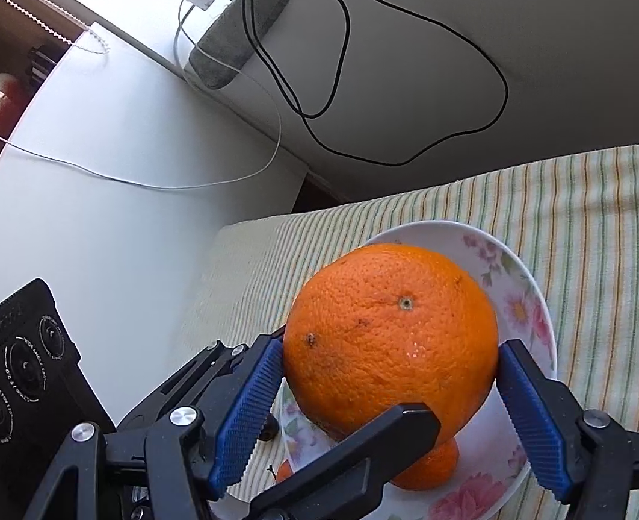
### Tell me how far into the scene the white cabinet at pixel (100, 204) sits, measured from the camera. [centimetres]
That's 49.5 centimetres.

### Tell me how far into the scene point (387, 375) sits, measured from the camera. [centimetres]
That's 9.4 centimetres.

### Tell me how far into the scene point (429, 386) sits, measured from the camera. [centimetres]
That's 9.3 centimetres.

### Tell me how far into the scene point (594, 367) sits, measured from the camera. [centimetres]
That's 12.6 centimetres.

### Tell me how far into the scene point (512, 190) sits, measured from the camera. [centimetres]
That's 19.9 centimetres.

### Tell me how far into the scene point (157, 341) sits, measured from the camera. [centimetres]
That's 54.7 centimetres.

